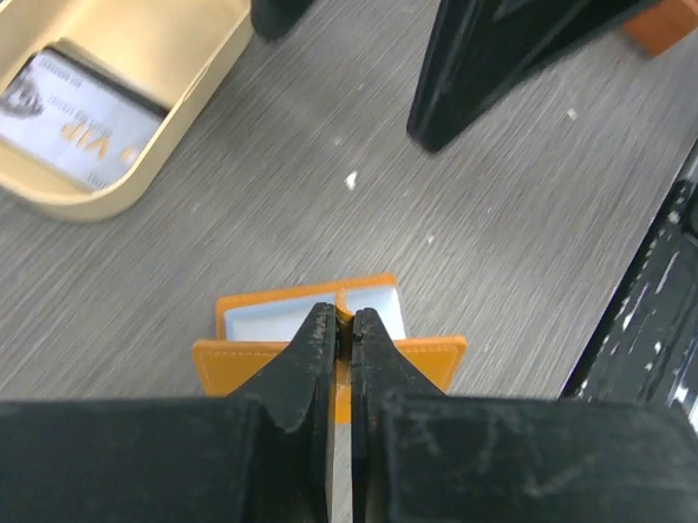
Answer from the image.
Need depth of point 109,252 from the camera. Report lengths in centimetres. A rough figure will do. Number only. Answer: 28
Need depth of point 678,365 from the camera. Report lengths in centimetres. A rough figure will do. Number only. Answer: 35
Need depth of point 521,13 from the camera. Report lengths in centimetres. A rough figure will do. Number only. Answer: 12
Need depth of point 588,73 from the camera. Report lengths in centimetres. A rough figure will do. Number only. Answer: 39
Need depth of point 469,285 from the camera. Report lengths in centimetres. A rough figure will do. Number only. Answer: 33
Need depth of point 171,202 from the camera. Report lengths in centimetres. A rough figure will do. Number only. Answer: 29
